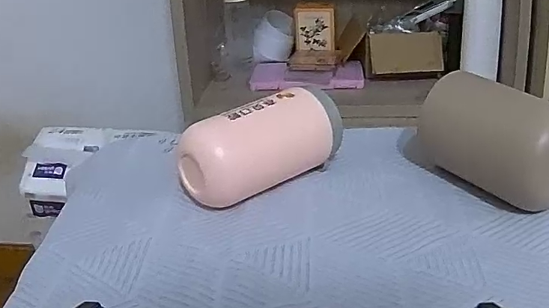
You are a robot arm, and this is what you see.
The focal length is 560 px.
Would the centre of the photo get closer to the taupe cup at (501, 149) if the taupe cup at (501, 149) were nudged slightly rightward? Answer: No
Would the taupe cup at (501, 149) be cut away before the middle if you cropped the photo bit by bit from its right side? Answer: Yes
